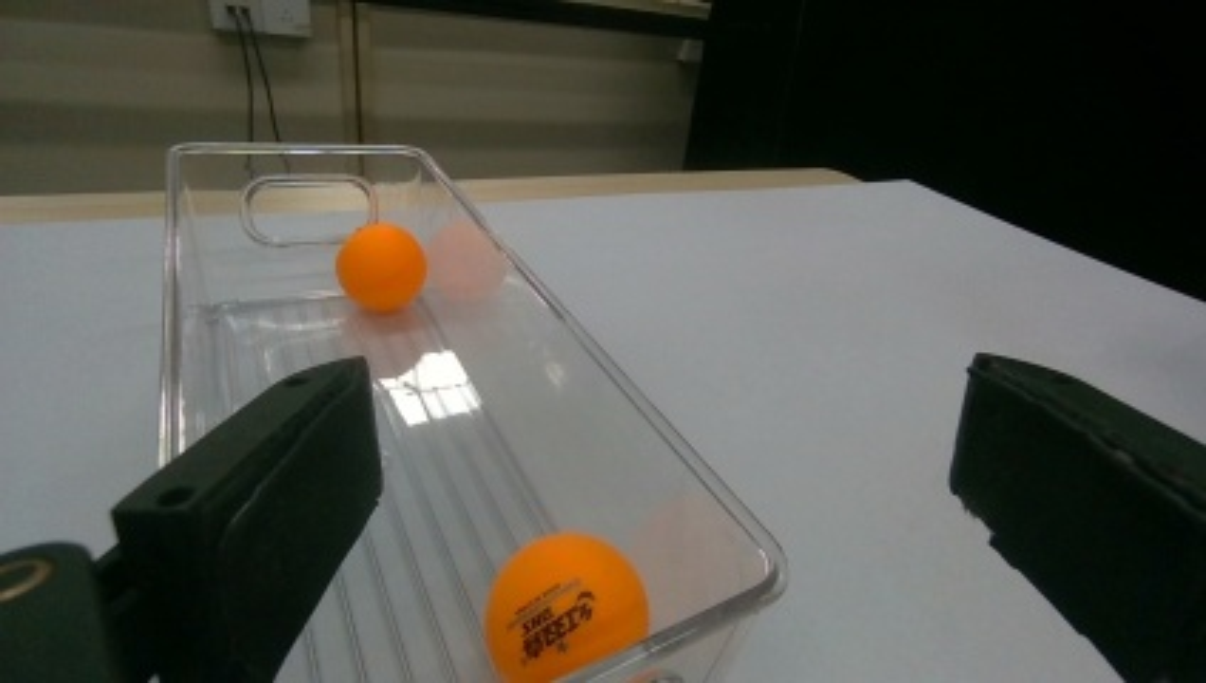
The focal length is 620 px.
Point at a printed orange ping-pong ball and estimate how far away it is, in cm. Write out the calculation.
Pixel: (567, 610)
Opposite edges: (487, 634), (635, 570)
Span in pixels = √((635 - 487)² + (634 - 570)²) = 161 px
Physical span ≈ 3.8 cm
Depth = focal length × physical span / span in pixels = 620 × 3.8 / 161 = 14.6 cm
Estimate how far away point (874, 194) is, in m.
0.622
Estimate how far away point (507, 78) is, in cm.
152.6
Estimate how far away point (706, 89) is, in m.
1.417
